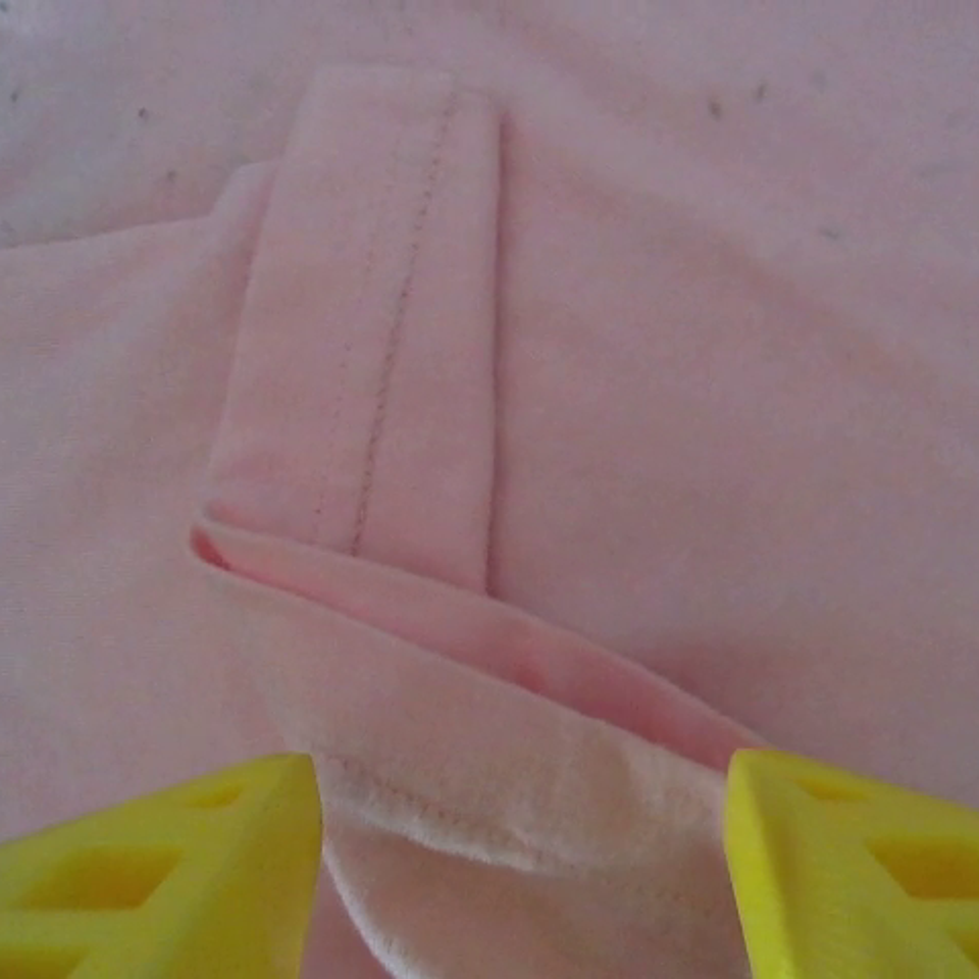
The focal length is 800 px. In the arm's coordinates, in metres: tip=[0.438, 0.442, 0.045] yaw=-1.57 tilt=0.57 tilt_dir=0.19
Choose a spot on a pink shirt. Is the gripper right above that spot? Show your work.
Pink shirt: at (496, 786)
Going straight down, the gripper lands at: (526, 777)
Error right in the image: about -0.004 m
Error up in the image: about -0.001 m
Image right, in the arm's axes = (cos(yaw), sin(yaw)) = (cos(-1.57), sin(-1.57)) = (0.001, -1.000)
Image up, in the arm's axes = (-sin(yaw), cos(yaw)) = (1.000, 0.001)
Move = error right * image right + error up * image up = -0.004 * (0.001, -1.000) + (-0.001) * (1.000, 0.001) = (-0.001, 0.004) m
New position = tip + move = (0.438, 0.442) + (-0.001, 0.004) = (0.437, 0.446) m
Length of the move = sqrt((-0.001)^2 + 0.004^2) = 0.004 m
Lined up (within 0.02 m)? 0.004 < 0.02, so yes
